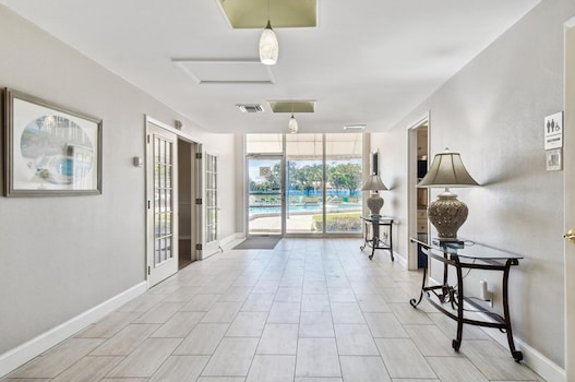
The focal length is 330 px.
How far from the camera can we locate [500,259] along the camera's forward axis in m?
2.20

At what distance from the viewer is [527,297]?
220cm

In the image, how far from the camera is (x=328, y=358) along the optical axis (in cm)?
236

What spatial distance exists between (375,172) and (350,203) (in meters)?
1.43

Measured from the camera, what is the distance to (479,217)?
287 cm

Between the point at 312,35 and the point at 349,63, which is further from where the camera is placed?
the point at 349,63

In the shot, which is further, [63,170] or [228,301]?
[228,301]

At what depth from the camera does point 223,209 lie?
7.43 meters

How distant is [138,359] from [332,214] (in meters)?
6.46

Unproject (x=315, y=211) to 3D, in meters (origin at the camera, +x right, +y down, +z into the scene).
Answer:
(0.75, 0.52, 8.57)

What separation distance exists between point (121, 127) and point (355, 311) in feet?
10.2

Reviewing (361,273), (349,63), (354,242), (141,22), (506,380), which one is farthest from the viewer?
(354,242)

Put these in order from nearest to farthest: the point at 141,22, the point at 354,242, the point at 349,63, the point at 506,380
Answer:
the point at 506,380, the point at 141,22, the point at 349,63, the point at 354,242

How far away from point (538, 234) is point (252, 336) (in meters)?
2.23

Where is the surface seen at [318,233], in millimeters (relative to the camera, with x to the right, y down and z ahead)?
(804, 1080, 8539)

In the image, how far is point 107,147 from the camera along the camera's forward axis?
3.41m

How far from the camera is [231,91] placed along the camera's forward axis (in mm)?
4002

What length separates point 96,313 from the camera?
3.20 metres

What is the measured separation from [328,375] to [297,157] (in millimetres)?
6767

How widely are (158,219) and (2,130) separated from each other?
2.43 meters

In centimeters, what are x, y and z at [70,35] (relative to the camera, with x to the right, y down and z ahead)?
(-168, -121, 266)

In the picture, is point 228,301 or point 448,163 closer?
point 448,163

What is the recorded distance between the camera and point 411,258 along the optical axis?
16.5 ft
